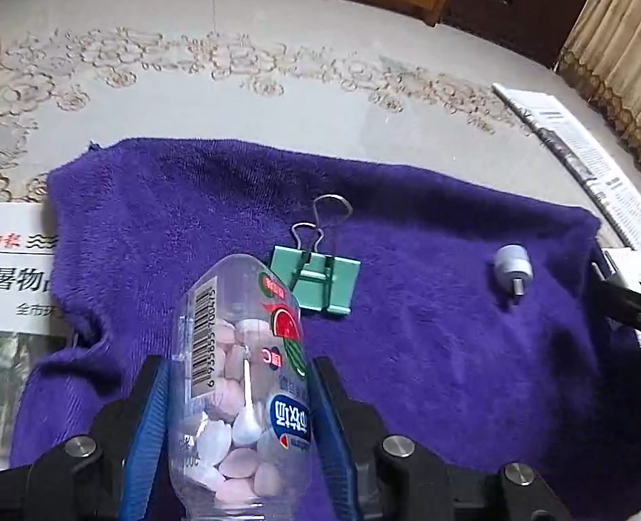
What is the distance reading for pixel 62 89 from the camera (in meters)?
0.24

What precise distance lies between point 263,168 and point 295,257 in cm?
5.1

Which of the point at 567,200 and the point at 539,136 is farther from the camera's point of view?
the point at 539,136

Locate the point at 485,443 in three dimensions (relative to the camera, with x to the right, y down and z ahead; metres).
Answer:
(0.085, 0.087, 0.180)

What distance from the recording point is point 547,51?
7.086 feet

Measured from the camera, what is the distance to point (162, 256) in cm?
18.1

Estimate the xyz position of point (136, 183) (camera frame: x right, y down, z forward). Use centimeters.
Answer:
(-8.2, -3.5, 17.3)

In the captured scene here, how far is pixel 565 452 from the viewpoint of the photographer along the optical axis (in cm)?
19.1

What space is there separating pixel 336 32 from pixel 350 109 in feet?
4.41

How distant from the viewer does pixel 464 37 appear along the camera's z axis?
1.95m

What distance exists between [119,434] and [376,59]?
1.359 feet

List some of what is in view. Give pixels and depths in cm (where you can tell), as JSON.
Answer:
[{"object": "small white USB light", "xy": [513, 269], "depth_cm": 22.8}, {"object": "clear candy bottle", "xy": [238, 401]}, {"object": "green binder clip", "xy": [316, 282], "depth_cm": 18.8}, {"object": "purple towel", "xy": [415, 367], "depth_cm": 19.2}]

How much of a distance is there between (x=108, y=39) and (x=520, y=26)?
250.6 cm

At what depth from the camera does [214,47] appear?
32.3 cm

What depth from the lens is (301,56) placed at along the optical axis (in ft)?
1.16

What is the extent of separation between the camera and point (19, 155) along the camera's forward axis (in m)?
0.20

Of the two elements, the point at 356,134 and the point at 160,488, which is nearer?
the point at 160,488

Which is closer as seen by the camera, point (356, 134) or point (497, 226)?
point (497, 226)
